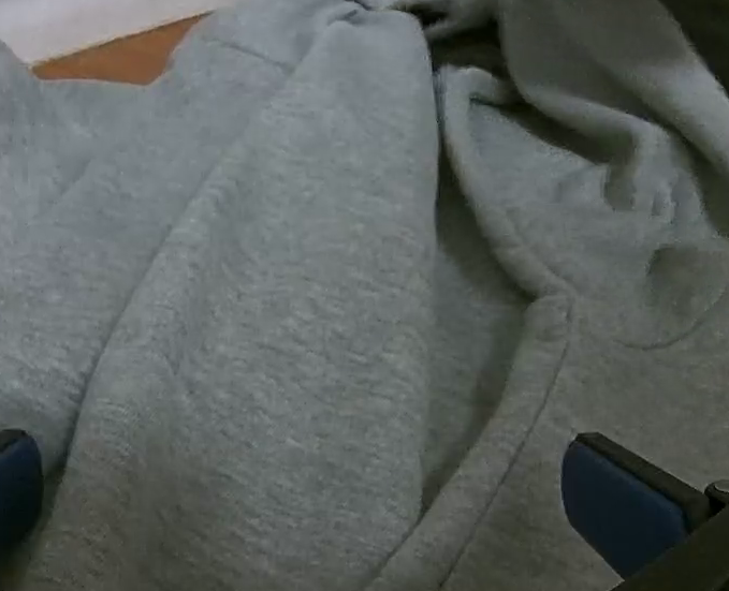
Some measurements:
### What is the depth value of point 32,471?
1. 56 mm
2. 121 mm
2

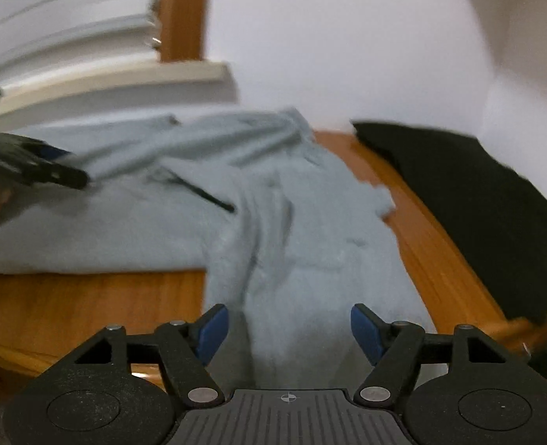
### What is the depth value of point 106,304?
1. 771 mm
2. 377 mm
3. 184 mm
3

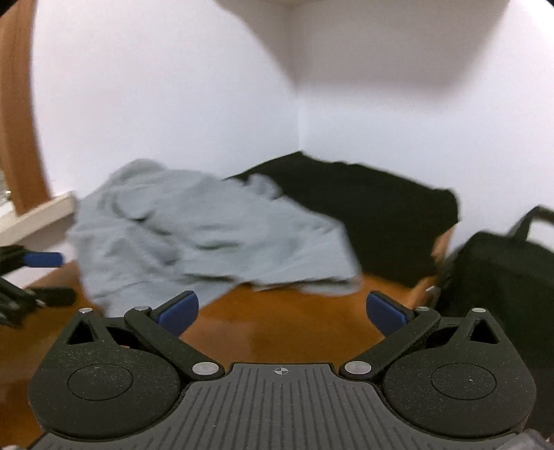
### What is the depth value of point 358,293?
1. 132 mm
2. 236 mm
2

